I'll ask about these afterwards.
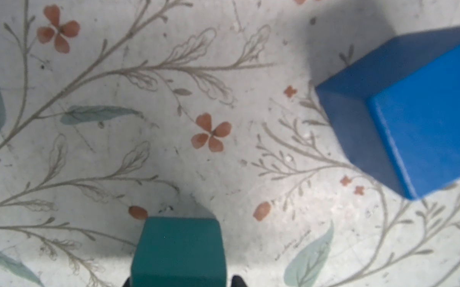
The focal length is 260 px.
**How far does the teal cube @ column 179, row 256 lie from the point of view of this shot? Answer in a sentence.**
The teal cube @ column 179, row 256 lies at roughly 8.2 centimeters from the camera.

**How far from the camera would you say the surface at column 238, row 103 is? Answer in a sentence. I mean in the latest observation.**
Measured from the camera, the surface at column 238, row 103 is 9.4 centimeters away.

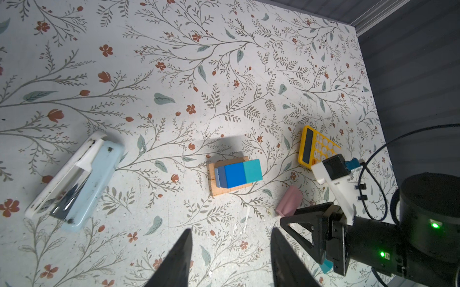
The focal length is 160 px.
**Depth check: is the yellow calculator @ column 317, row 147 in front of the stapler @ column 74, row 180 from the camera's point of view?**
no

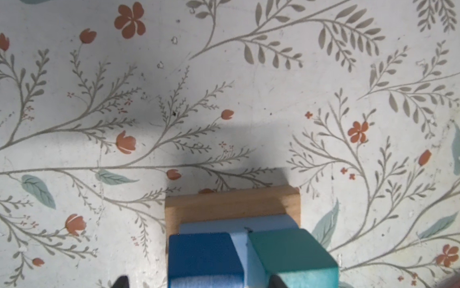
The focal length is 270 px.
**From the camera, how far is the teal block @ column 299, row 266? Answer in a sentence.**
The range from the camera to the teal block @ column 299, row 266 is 11.1 centimeters.

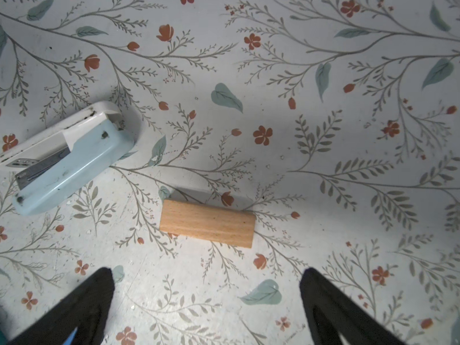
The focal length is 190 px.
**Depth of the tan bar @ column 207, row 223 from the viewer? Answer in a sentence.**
The depth of the tan bar @ column 207, row 223 is 15.2 centimeters.

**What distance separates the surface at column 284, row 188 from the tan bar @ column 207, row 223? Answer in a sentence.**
A straight line from the surface at column 284, row 188 to the tan bar @ column 207, row 223 would be 7.1 centimeters long.

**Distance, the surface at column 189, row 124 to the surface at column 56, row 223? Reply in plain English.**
Straight-line distance, the surface at column 189, row 124 to the surface at column 56, row 223: 14.7 centimeters.

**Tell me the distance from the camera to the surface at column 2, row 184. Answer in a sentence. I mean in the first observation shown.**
From the lens, the surface at column 2, row 184 is about 8.9 centimeters away.

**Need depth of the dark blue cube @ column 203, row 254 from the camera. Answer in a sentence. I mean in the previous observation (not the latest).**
The dark blue cube @ column 203, row 254 has a depth from the camera of 11.4 centimeters.

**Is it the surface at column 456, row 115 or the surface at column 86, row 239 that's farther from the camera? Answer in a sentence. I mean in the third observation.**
Of the surface at column 456, row 115 and the surface at column 86, row 239, the one farther from the camera is the surface at column 456, row 115.

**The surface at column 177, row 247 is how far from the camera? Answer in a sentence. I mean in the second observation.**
The distance between the camera and the surface at column 177, row 247 comes out to 7.7 centimeters.

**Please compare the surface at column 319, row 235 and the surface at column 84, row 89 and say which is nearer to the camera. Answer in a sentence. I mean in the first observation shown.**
In the comparison between the surface at column 319, row 235 and the surface at column 84, row 89, the closer to the camera is the surface at column 84, row 89.

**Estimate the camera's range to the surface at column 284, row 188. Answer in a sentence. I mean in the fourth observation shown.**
From where the picture was taken, the surface at column 284, row 188 is about 17.3 centimeters away.

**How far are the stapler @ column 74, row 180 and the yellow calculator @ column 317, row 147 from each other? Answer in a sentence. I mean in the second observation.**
A straight line from the stapler @ column 74, row 180 to the yellow calculator @ column 317, row 147 would be 41.5 centimeters long.

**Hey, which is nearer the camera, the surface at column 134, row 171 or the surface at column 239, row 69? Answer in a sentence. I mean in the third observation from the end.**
In the comparison between the surface at column 134, row 171 and the surface at column 239, row 69, the closer to the camera is the surface at column 134, row 171.

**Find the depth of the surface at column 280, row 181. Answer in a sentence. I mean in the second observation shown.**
Relative to the camera, the surface at column 280, row 181 sits at a depth of 33.4 centimeters.

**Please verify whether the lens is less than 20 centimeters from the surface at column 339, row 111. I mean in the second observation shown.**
no

